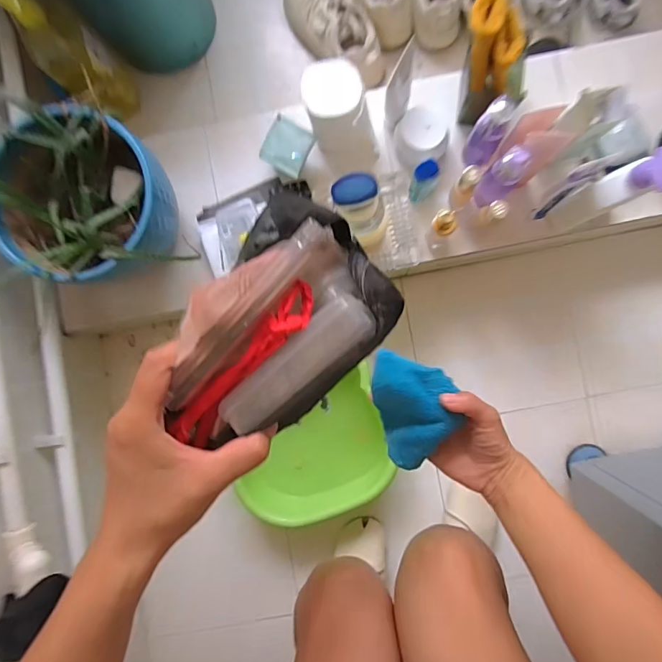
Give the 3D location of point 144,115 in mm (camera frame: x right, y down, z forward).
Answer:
(-331, -384, 806)

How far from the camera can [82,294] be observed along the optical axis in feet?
2.56

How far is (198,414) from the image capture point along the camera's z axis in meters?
0.29

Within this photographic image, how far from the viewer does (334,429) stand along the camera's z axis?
0.79 metres

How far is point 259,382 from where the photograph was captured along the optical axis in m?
0.27

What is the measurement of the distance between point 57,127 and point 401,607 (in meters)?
0.66

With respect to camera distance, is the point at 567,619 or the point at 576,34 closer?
the point at 567,619

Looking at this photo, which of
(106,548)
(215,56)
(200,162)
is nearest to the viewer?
(106,548)

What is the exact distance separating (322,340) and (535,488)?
10.24 inches

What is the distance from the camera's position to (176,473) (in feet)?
0.86

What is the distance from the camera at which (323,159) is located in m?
0.70

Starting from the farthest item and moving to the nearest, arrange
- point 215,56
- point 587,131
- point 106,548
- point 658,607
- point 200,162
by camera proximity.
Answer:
point 215,56, point 200,162, point 587,131, point 658,607, point 106,548

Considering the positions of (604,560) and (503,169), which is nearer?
(604,560)

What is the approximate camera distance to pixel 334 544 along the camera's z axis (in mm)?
785

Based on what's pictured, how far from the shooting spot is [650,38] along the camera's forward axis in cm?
64.3

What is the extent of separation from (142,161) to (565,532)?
1.999 ft

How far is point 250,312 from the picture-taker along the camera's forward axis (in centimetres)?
26.6

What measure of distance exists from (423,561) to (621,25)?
2.750ft

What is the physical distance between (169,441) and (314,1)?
797 mm

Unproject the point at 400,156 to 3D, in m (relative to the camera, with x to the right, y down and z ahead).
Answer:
(0.109, -0.272, 0.680)

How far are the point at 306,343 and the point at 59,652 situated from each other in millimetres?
206

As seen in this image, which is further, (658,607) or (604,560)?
(604,560)

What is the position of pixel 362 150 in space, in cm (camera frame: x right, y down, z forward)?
(5.0, -28.7, 69.7)
